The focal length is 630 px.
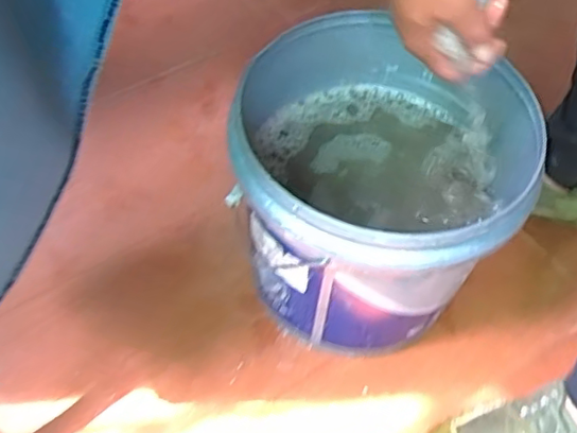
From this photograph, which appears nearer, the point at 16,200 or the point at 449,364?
the point at 16,200

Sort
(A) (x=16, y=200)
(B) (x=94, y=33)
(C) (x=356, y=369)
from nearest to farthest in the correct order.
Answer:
(A) (x=16, y=200)
(B) (x=94, y=33)
(C) (x=356, y=369)

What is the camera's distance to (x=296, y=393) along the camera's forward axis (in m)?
0.662

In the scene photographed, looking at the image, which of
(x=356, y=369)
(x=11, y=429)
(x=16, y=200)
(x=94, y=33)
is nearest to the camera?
(x=16, y=200)

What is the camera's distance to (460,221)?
59.7 cm

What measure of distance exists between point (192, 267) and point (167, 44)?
0.460m

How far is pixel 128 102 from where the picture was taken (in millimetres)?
869

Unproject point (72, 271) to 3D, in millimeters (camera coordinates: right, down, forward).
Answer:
(-249, 63, 714)

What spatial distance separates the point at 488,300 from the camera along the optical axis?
732mm

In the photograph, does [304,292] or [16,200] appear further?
[304,292]

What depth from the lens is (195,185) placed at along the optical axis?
2.628 ft

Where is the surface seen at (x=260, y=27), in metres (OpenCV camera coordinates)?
(-0.046, -0.302, 0.993)

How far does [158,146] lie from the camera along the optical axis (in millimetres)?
828

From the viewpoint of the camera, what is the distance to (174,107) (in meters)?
0.877

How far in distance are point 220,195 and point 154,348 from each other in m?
0.209

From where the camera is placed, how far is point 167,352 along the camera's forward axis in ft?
2.194

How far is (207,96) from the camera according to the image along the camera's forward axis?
903mm

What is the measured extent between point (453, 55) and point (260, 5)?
0.661 meters

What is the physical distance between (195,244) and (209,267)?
35mm

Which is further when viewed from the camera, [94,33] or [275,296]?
[275,296]

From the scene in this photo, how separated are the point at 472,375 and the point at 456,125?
263 mm

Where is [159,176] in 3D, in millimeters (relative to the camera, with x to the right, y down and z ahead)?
(-167, -52, 805)

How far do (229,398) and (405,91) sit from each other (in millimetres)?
373
